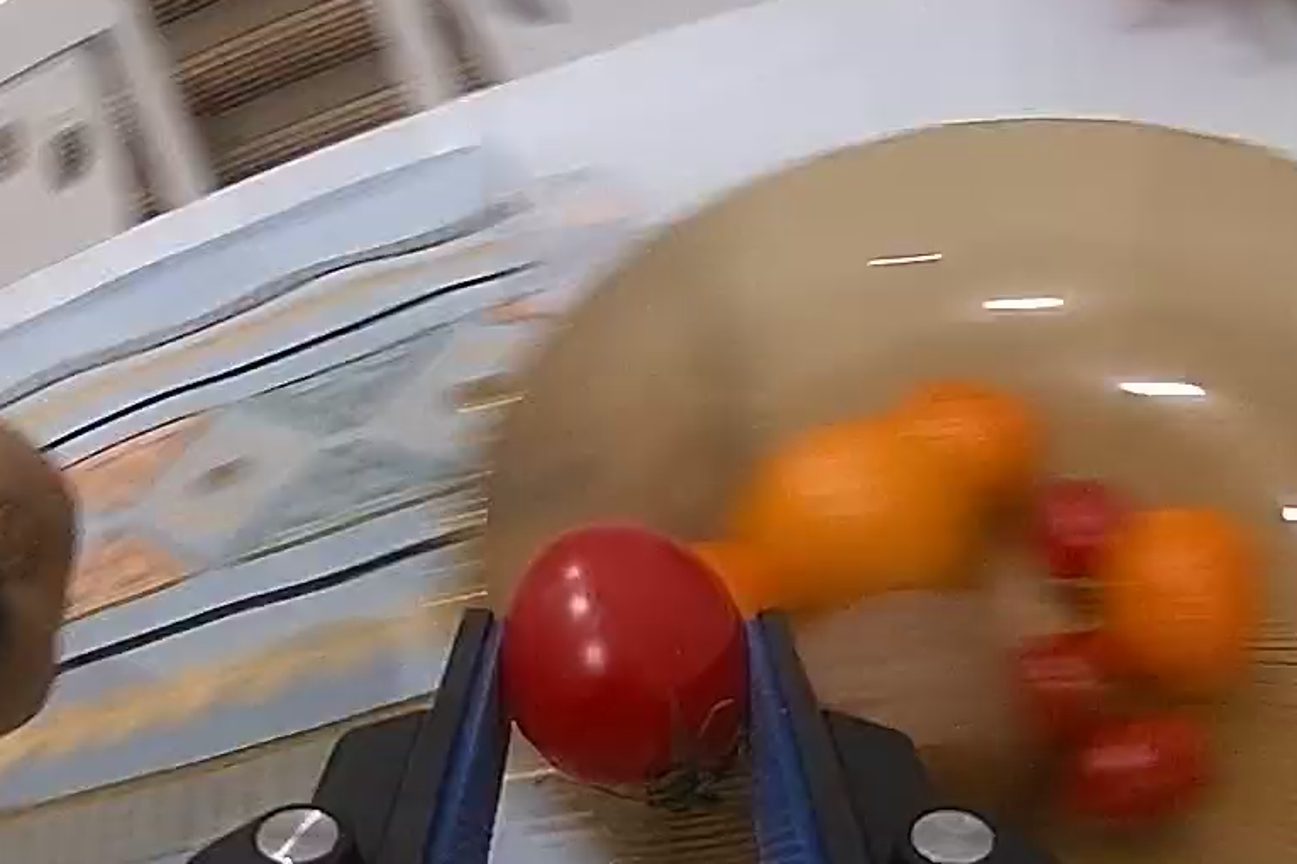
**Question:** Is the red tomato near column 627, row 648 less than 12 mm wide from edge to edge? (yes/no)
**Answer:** No

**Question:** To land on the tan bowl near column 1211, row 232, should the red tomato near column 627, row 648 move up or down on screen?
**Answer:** Up

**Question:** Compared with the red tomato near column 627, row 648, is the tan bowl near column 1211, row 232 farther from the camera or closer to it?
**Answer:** Farther

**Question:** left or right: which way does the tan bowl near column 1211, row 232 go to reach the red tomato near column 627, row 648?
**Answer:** Left

